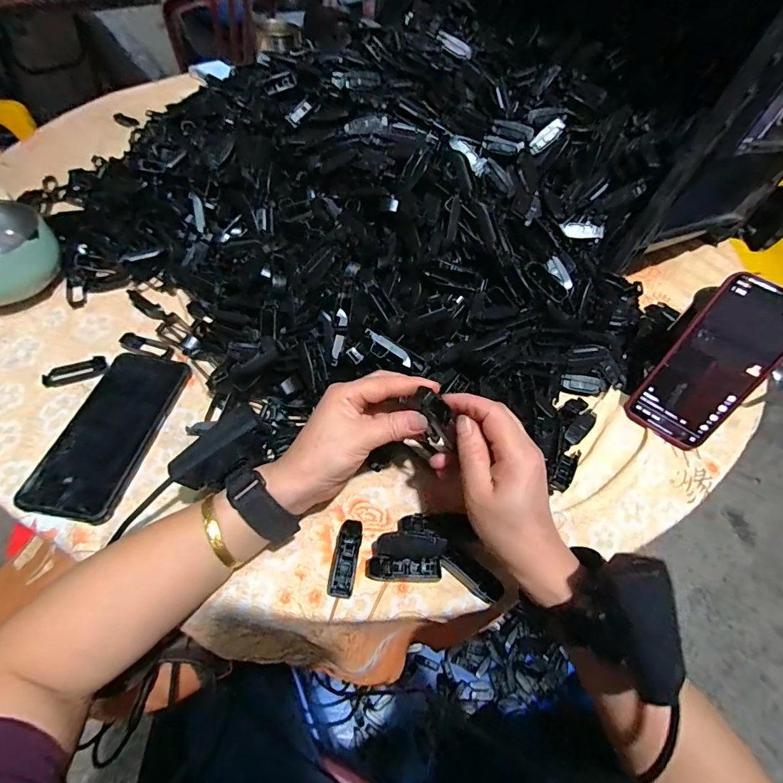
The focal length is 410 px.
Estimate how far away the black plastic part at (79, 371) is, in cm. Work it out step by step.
Edges: (41, 383), (108, 364)
True size across the line of sight ~ 6.9 cm
Apparent size = sqrt((108 - 41)**2 + (383 - 364)**2) = 70 px
Distance = focal length * true size / apparent size = 410 * 6.9 / 70 = 40.4 cm
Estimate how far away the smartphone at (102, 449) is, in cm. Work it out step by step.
Edges: (170, 360), (54, 516)
True size across the line of sight ~ 17.8 cm
Apparent size = sqrt((170 - 54)**2 + (516 - 360)**2) = 194 px
Distance = focal length * true size / apparent size = 410 * 17.8 / 194 = 37.6 cm
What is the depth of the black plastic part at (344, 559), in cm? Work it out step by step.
Edges: (352, 520), (337, 598)
True size across the line of sight ~ 6.3 cm
Apparent size = sqrt((352 - 337)**2 + (598 - 520)**2) = 79 px
Distance = focal length * true size / apparent size = 410 * 6.3 / 79 = 32.7 cm
